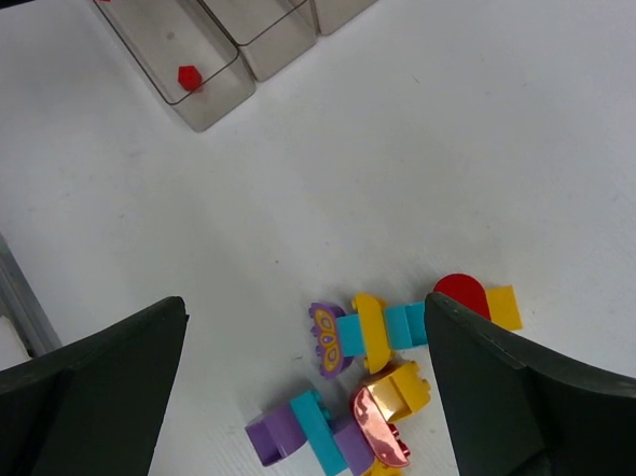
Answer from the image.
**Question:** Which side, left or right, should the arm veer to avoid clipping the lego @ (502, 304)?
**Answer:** Left.

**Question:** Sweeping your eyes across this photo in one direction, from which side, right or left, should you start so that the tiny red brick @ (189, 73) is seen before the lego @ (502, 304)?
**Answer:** Left.

